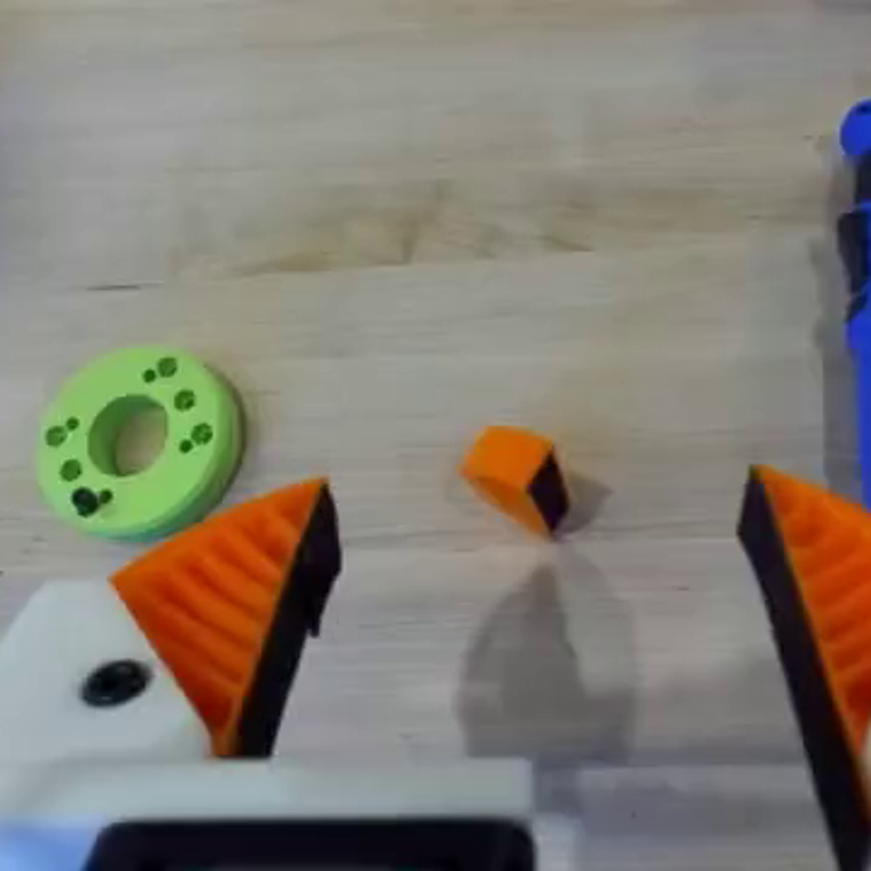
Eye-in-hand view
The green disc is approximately 3.6 inches in width.
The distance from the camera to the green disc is 15.0 inches.
